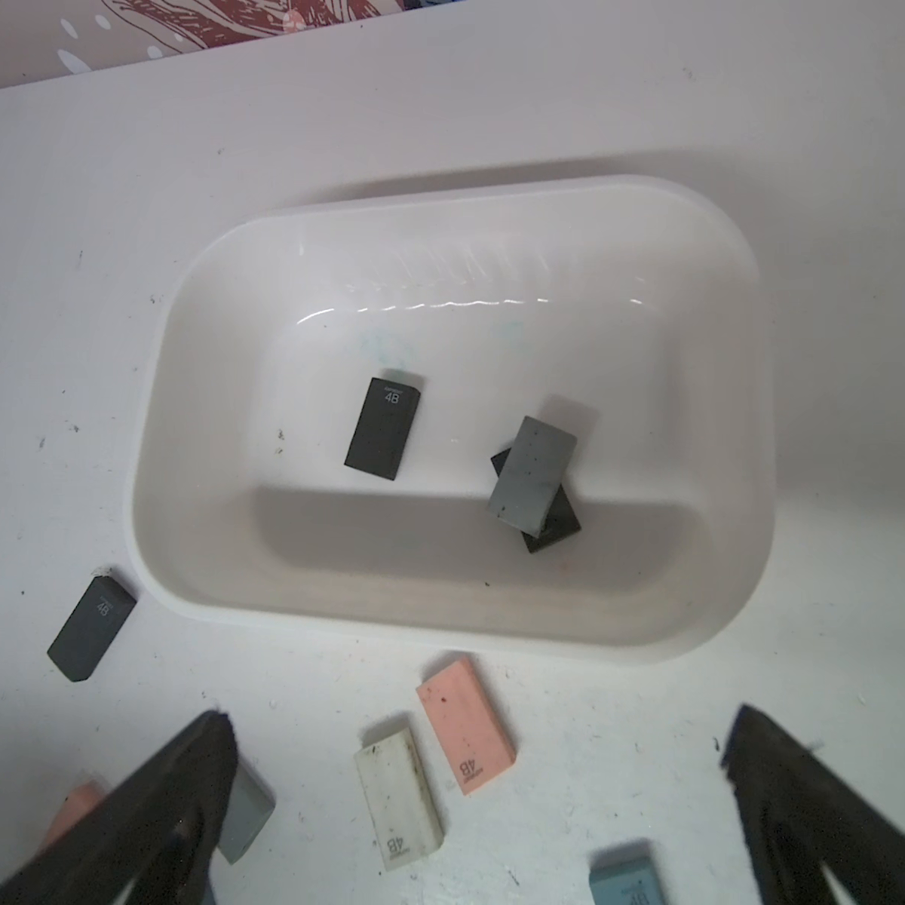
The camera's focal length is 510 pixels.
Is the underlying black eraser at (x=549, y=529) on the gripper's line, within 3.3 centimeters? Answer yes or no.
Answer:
no
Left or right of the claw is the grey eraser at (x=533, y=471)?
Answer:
right
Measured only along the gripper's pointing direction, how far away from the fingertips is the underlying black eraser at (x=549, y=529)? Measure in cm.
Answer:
12.3 centimeters
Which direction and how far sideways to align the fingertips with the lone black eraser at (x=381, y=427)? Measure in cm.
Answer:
5.0 centimeters to the left
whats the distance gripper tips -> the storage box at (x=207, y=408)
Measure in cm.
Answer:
21.1 centimeters
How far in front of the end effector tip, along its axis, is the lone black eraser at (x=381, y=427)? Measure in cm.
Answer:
16.5 centimeters
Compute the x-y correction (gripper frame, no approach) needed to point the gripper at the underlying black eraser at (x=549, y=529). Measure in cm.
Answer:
3.0 centimeters to the right, then 4.2 centimeters down
